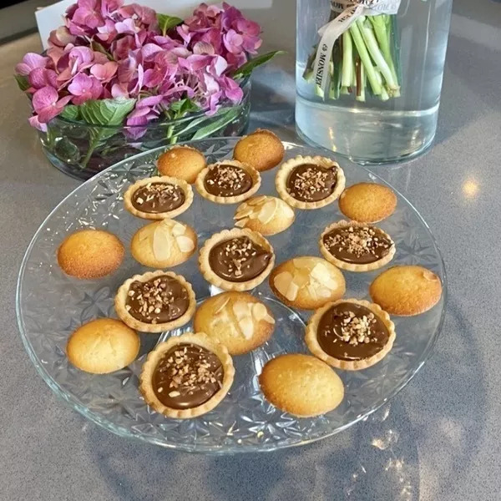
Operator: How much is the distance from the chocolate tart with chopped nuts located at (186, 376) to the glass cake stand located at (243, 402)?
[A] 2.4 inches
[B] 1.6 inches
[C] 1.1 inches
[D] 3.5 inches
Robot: [B]
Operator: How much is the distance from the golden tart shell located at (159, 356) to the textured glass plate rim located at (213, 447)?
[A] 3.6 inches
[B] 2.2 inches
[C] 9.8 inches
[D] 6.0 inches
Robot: [A]
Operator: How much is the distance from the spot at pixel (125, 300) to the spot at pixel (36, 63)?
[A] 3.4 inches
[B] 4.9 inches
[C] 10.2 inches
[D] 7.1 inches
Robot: [C]
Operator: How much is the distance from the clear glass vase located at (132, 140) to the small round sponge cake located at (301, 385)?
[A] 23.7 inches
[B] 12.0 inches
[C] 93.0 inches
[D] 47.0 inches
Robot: [B]
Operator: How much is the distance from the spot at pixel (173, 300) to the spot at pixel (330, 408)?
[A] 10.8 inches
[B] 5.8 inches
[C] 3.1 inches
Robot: [B]
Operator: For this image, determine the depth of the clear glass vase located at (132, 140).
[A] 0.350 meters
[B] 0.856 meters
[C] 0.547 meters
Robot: [B]
